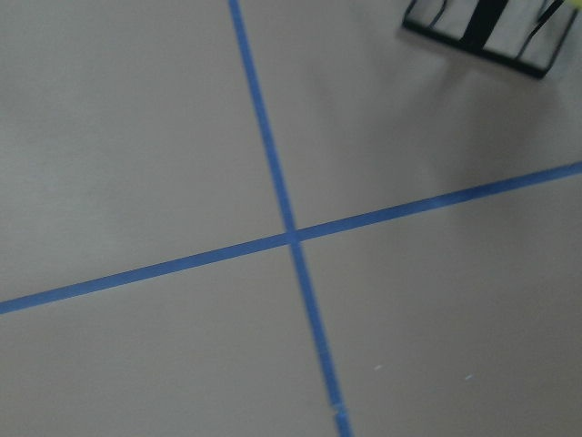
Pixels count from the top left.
[request] Depth ordering question: the surface at 45,105 in front of the surface at 540,184 relative to the camera? Reply YES or NO.
[reply] NO
[request] Depth ordering question: the surface at 93,124 in front of the surface at 235,373 relative to the camera? Reply YES or NO.
[reply] NO
[request] From the camera, how far is the surface at 12,380? Use centimeters.
[reply] It's 33.7 cm away.
[request] From where this photo was taken, how far away is the surface at 253,167? Use centimeters.
[reply] Roughly 36.5 cm from the viewpoint.
